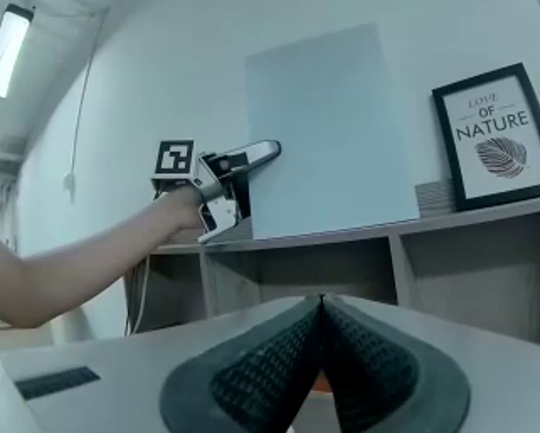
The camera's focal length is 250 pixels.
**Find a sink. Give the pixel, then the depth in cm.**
I can't find the sink in this picture.

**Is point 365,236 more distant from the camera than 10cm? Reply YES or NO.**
YES.

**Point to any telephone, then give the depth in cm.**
I'd need a view that shows the telephone, and this one doesn't.

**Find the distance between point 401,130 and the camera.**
I'd estimate 30.1cm.

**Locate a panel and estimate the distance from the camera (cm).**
330,130, 34.3cm

